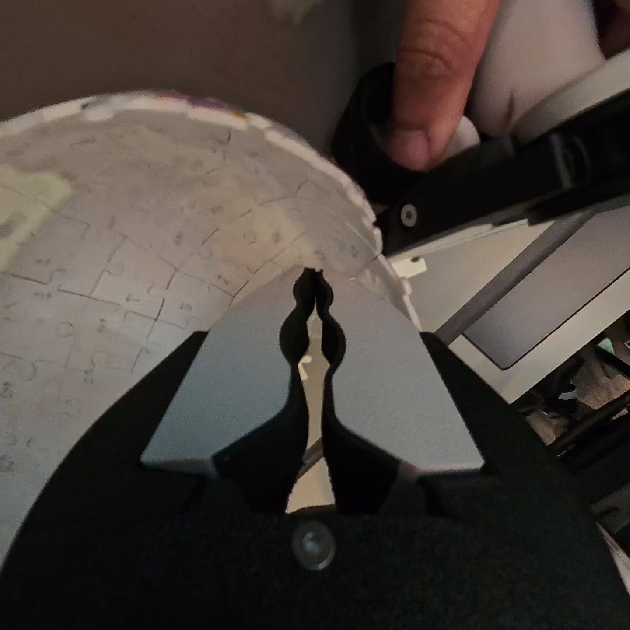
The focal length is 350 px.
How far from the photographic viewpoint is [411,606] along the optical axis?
0.045m

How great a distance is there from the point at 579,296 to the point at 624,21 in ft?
0.850

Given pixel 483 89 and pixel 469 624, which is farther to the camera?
pixel 483 89

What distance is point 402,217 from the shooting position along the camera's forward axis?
0.309ft

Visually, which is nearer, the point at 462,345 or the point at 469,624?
the point at 469,624

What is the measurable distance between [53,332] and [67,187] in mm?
53

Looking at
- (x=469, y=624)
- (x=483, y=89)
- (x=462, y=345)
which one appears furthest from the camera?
(x=462, y=345)

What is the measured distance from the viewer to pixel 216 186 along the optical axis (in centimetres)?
12.1

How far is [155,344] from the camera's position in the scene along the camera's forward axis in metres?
0.160

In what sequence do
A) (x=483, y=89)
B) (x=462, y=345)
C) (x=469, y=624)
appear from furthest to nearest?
(x=462, y=345) > (x=483, y=89) > (x=469, y=624)

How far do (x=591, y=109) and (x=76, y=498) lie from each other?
0.111 metres

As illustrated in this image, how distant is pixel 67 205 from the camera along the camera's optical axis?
11.1 centimetres

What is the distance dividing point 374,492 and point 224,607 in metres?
0.035

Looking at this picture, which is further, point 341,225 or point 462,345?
point 462,345

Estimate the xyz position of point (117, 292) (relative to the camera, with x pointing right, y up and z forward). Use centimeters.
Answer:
(-8.1, 1.0, 14.5)

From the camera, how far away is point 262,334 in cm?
9.3

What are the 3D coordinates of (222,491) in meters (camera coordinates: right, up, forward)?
(-0.015, -0.029, 0.060)

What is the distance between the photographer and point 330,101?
0.141 m

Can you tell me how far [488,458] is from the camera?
0.066m

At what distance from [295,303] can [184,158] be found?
0.184ft

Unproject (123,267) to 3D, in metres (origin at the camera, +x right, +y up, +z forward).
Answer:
(-0.077, 0.020, 0.141)

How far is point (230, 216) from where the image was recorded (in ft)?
0.446

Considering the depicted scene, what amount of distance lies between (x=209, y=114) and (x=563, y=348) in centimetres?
37.1
